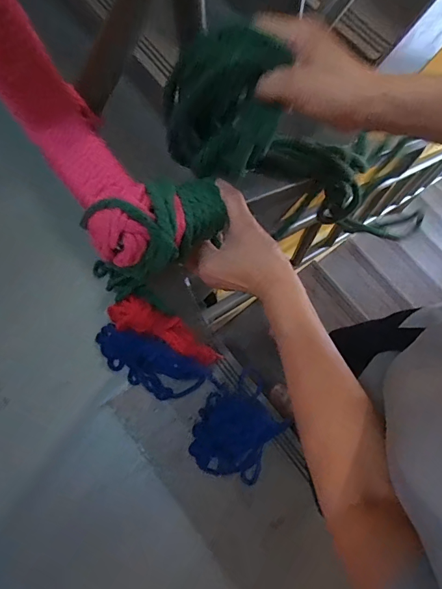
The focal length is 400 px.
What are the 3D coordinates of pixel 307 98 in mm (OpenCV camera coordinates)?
(72, -163, 333)

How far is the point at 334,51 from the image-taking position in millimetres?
327

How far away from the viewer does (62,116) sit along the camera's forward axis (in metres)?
0.363

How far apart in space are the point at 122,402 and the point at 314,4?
1046 mm

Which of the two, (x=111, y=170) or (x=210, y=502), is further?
(x=210, y=502)

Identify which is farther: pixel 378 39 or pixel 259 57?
pixel 378 39

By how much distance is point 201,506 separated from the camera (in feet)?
3.663

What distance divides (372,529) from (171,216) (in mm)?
277

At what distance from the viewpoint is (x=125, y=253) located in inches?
12.96

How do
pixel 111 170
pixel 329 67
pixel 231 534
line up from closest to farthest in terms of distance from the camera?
pixel 329 67 → pixel 111 170 → pixel 231 534

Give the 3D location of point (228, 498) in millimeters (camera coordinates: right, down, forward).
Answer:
(21, 580, 1137)

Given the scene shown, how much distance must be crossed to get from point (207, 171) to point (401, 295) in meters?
1.571

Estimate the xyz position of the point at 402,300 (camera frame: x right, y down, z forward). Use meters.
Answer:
(0.787, 0.024, 1.729)

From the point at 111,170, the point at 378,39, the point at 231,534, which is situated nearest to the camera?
the point at 111,170

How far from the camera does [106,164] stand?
358mm

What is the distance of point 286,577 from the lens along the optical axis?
1.065m

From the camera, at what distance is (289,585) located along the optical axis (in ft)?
3.470

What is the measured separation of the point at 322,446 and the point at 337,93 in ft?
0.932

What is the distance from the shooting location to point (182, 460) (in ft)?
3.752

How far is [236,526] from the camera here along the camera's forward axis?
1110 millimetres

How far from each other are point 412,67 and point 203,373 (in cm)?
90.9

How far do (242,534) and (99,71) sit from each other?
1.148 m
